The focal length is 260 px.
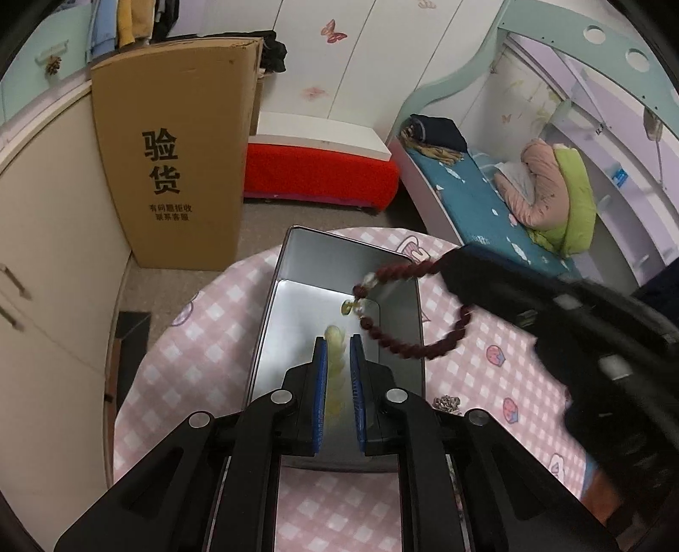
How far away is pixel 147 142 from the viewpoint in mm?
491

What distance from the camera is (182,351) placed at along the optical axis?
0.164m

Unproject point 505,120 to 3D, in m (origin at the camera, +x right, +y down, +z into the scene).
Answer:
(1.124, -1.058, 1.289)

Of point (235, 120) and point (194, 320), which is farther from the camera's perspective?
point (235, 120)

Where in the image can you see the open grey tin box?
[283, 276]

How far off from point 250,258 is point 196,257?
83.0cm

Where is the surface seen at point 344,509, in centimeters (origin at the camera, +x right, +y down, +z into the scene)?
(0.4, 16.3, 13.0)

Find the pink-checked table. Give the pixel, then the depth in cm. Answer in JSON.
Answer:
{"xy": [199, 323], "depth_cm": 18.0}

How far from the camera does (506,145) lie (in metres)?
1.459

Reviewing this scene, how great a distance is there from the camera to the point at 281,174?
3.598 ft

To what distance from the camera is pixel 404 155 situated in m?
1.244

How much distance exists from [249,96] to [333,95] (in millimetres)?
732

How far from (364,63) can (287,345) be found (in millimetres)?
1377

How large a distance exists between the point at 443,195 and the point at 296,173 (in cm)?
65.3

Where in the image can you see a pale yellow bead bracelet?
(336, 362)

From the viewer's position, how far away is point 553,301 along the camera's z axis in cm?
5.5

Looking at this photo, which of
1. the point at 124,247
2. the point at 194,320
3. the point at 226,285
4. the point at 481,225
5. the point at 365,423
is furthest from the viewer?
the point at 481,225

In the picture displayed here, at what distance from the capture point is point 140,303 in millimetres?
800

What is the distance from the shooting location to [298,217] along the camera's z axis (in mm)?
1281
